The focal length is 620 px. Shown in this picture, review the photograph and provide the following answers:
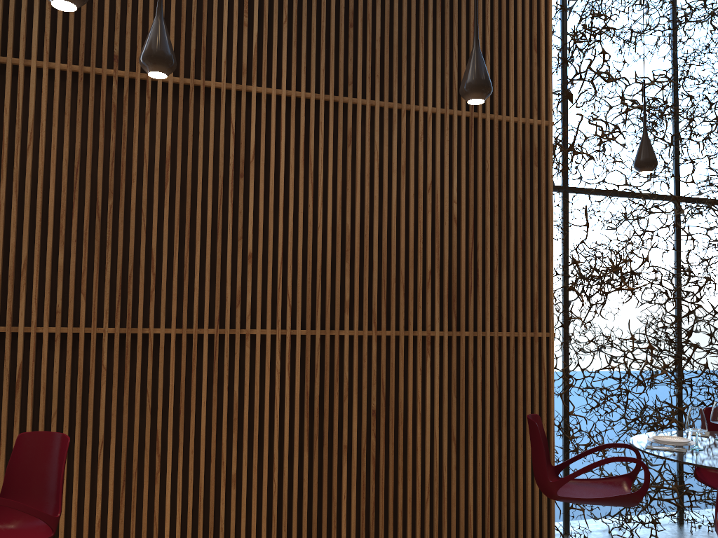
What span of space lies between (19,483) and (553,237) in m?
4.94

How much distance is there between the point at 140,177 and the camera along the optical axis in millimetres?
4680

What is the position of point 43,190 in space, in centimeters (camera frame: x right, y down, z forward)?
(-228, -69, 449)

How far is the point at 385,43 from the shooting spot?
525cm

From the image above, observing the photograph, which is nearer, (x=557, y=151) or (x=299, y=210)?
(x=299, y=210)

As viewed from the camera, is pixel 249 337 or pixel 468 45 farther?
pixel 468 45

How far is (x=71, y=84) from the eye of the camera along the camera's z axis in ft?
15.0

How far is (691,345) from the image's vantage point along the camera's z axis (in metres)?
5.92

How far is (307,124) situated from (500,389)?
9.15 feet

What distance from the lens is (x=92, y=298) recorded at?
14.9 ft

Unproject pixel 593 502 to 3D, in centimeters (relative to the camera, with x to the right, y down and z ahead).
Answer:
(173, 160, 458)

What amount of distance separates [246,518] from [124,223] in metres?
2.42

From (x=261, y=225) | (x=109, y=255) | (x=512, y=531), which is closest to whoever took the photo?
(x=109, y=255)

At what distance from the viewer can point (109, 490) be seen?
4.45 m

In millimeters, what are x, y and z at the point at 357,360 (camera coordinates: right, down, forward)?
(-9, 610, 5072)

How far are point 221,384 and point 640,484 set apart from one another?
4139 millimetres

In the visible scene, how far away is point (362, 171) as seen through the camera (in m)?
5.17

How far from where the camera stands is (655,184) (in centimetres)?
650

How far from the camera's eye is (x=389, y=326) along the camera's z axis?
16.9ft

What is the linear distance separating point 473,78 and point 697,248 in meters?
4.26

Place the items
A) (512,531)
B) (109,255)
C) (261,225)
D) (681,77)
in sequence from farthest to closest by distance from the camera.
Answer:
(681,77)
(512,531)
(261,225)
(109,255)

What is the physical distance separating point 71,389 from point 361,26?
366 centimetres

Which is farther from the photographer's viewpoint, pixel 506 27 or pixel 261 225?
pixel 506 27
